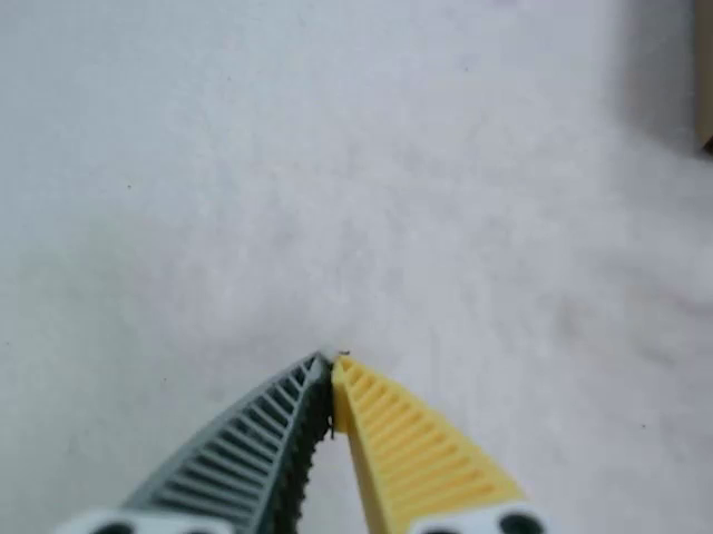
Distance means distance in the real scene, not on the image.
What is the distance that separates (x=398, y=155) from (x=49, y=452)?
0.168 m

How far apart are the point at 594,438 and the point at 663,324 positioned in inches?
1.75

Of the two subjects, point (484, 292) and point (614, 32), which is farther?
point (614, 32)

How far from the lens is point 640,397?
156 millimetres

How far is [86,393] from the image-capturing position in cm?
18.2

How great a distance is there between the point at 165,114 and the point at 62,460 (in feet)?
0.491

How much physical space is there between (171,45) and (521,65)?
168 mm

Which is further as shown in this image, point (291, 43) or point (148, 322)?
point (291, 43)

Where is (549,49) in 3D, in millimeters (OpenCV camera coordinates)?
(82, -93, 214)

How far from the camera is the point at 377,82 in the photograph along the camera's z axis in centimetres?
22.1

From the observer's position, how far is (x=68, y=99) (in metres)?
0.245

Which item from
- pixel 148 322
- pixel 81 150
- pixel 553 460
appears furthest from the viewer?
pixel 81 150

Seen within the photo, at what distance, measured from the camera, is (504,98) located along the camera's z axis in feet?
0.682

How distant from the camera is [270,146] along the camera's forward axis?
21.6 cm

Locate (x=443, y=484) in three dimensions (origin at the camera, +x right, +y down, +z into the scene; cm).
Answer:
(1.5, 3.7, 8.5)

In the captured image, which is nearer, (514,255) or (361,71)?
(514,255)

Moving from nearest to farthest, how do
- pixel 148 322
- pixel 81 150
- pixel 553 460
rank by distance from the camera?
pixel 553 460
pixel 148 322
pixel 81 150

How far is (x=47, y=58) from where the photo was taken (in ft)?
0.854

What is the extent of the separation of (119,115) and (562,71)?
198 millimetres

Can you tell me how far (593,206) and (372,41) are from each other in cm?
12.3

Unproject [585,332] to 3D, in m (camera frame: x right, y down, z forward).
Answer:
(0.075, 0.021, 0.166)

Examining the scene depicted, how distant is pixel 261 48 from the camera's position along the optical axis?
0.787 feet

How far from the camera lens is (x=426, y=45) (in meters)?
0.226
